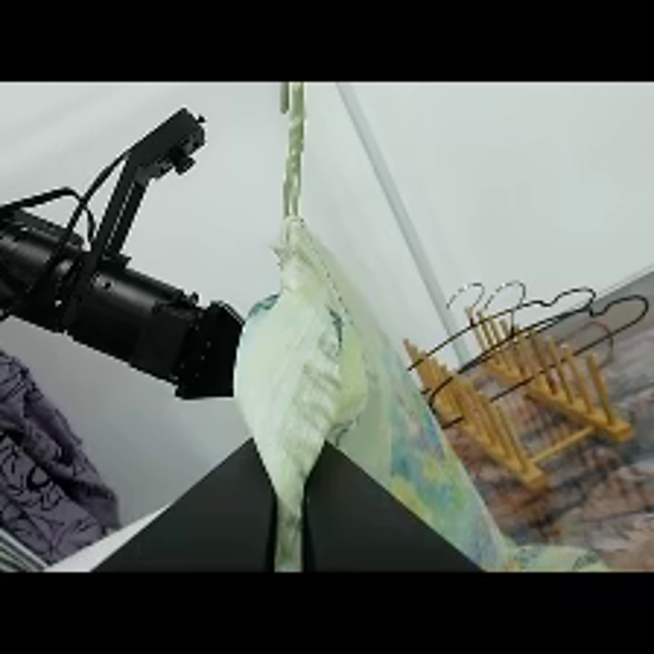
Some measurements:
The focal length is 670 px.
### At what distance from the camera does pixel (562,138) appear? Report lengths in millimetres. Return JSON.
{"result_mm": 1042}

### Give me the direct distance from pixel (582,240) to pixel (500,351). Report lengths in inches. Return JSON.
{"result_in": 9.9}

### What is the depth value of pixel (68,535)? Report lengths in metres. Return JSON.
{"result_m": 1.120}

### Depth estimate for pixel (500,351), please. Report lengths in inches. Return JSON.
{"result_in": 39.7}

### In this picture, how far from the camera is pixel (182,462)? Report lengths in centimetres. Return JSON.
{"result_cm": 124.0}

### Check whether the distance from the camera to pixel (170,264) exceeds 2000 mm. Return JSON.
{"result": false}

